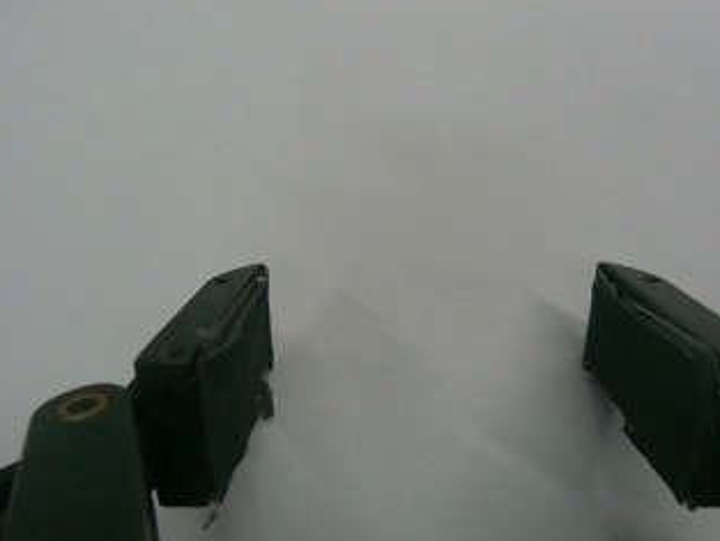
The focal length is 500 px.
What's the camera depth reading for pixel (366, 235)?
12.4 centimeters
Camera-wise, pixel (376, 270) or pixel (63, 77), which is closer?
pixel (376, 270)
Camera-to-pixel (5, 127) range?
15.4 centimeters
